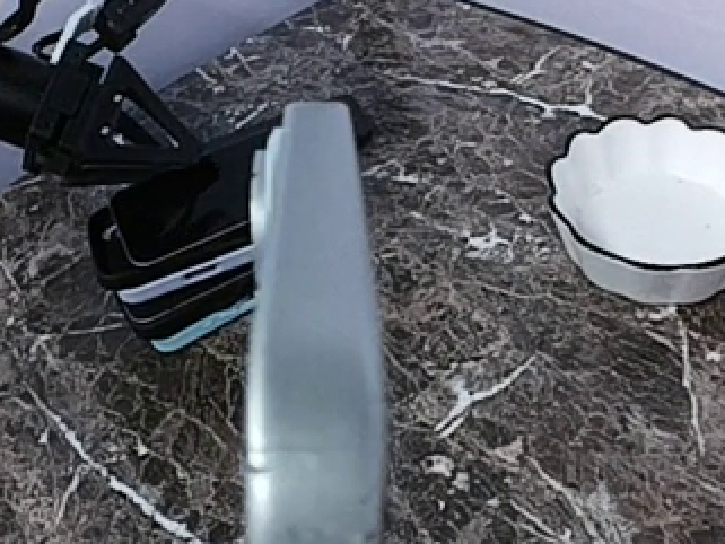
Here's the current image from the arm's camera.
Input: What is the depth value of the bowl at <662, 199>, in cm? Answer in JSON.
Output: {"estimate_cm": 46.5}
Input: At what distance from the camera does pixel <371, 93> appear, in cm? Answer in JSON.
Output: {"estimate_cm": 63.7}
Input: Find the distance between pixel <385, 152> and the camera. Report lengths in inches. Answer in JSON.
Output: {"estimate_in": 22.7}
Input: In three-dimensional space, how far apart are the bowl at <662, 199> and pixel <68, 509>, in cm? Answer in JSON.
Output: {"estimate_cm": 40.1}
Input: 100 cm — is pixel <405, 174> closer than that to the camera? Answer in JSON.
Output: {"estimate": true}
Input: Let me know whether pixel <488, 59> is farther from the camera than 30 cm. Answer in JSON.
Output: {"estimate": true}
